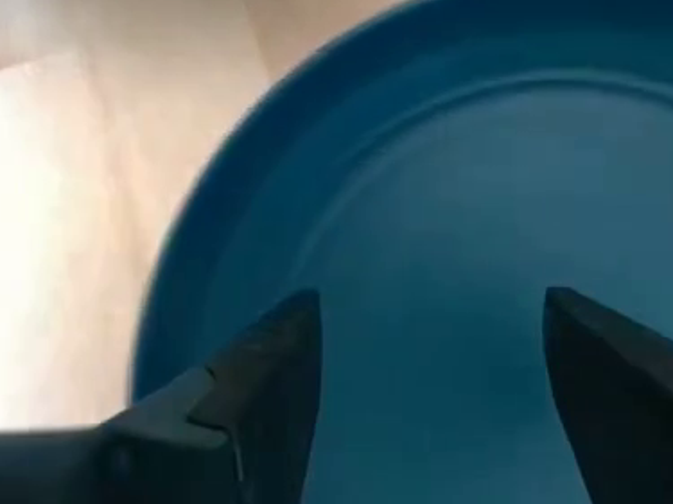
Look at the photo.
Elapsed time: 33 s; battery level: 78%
Q1. Give me the depth of the dark navy plate at <553, 248>.
A1. 139 mm

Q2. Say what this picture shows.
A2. A close-up view of a round blue plate on a light wooden-looking surface, with two dark gripper fingers in front of it.

Q3. Depth comparison between the spot at pixel <139, 217> and the spot at pixel <546, 94>: which is farther?
A3. the spot at pixel <139, 217>

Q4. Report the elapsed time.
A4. The elapsed time is 33 s.

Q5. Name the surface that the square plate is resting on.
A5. The plate is round, on a light wood-like surface.

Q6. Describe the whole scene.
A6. A round, dark blue plate with a raised rim fills most of the view and extends past the edges of the photo. It sits on a pale, wood-toned surface that is brightly lit on the left. Two dark gripper fingers reach in from the lower left and lower right, and nothing is visible on the plate.

